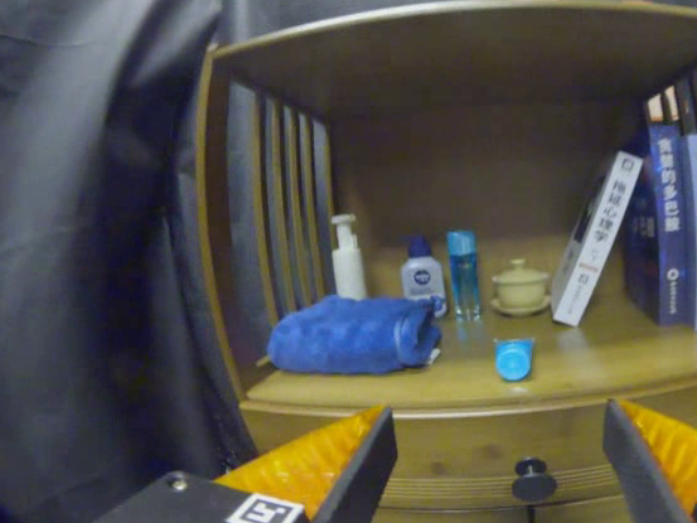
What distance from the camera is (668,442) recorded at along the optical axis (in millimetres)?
84

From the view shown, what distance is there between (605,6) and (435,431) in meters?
0.46

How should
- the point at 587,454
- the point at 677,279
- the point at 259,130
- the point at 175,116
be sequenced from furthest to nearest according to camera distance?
1. the point at 175,116
2. the point at 259,130
3. the point at 677,279
4. the point at 587,454

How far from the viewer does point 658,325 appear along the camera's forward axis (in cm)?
37.4

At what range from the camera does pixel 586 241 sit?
427mm

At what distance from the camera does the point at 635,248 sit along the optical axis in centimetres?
46.0

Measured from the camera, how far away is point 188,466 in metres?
0.75

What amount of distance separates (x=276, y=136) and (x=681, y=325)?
1.844 feet

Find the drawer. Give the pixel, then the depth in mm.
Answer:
(465, 458), 310 mm

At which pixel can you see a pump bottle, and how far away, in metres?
(347,258), 0.591 metres

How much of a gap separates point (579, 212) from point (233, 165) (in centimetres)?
65.9

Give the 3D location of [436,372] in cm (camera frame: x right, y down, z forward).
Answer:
(8.1, 12.6, 38.8)

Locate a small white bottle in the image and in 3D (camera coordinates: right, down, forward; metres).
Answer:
(424,272), at (0.108, 0.019, 0.589)

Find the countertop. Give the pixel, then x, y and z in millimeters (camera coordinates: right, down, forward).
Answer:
(643, 357), at (272, 111, 310)

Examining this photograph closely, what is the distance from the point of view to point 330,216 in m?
0.67

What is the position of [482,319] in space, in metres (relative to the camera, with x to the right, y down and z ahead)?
(0.183, 0.095, 0.551)

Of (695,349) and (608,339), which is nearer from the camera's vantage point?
(695,349)

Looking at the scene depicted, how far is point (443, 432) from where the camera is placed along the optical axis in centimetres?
31.4

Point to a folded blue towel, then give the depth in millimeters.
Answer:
(349, 337), 402 millimeters

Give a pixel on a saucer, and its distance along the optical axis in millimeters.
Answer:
(519, 311), 525 millimeters

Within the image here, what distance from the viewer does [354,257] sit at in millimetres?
594

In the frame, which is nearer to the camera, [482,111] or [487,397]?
[487,397]

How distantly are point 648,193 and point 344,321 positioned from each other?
1.269ft
